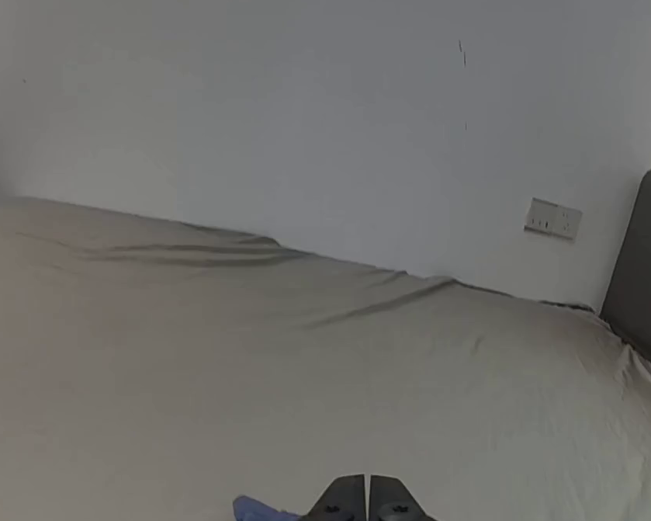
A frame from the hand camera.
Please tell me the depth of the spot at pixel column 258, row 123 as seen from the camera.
47.1 in
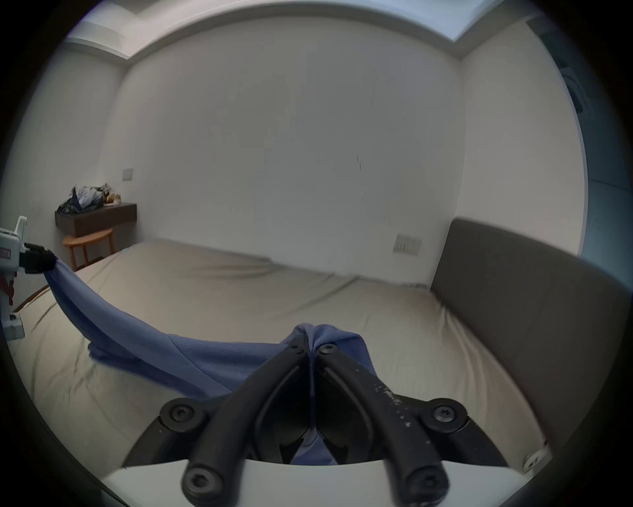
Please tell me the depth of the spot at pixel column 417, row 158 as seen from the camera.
34.8 in
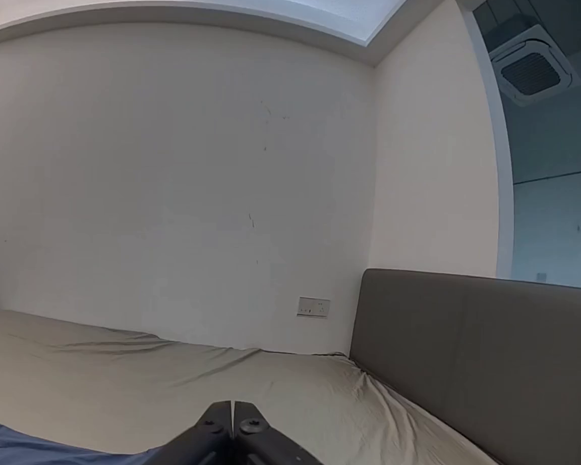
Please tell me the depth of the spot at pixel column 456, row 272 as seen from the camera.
38.7 in
